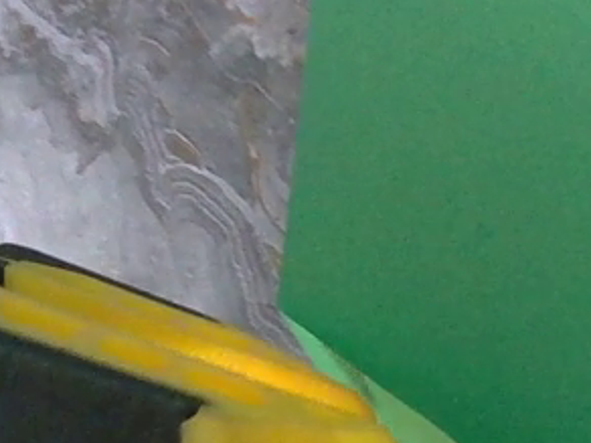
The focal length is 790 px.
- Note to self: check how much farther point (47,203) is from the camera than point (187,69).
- About 3.3 centimetres
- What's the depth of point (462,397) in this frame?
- About 15.0 centimetres
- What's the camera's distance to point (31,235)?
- About 24.7 centimetres
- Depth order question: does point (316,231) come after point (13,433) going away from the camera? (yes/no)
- Yes
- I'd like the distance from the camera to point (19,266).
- About 12.3 centimetres
